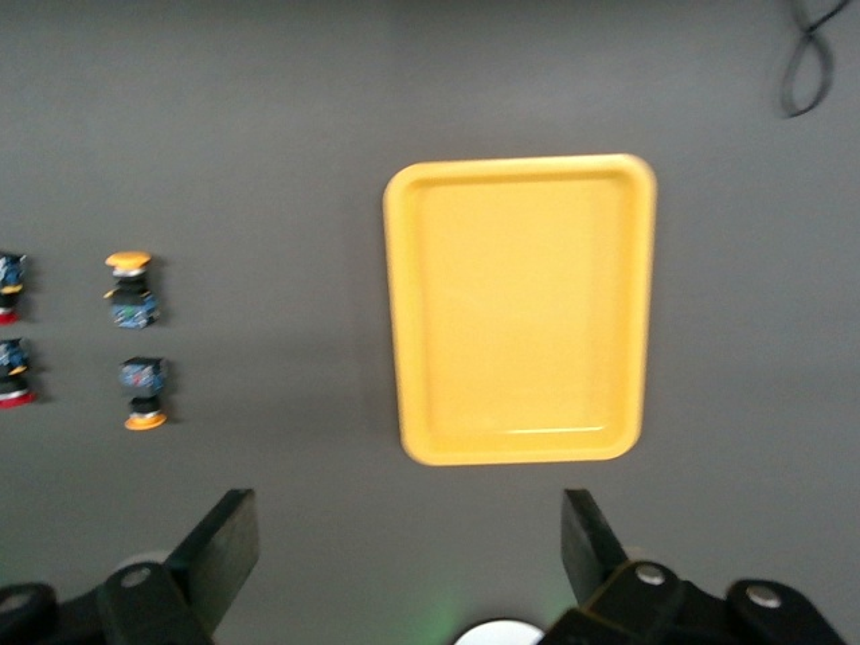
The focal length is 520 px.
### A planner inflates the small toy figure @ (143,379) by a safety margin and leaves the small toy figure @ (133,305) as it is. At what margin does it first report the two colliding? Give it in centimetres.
4.1

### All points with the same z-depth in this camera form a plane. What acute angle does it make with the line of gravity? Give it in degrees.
74

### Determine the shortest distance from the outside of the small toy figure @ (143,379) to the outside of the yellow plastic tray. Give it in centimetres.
27.4

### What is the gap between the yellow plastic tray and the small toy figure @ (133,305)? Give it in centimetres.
25.8

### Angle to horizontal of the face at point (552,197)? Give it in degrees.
1

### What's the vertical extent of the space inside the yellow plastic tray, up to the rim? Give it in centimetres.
2.6

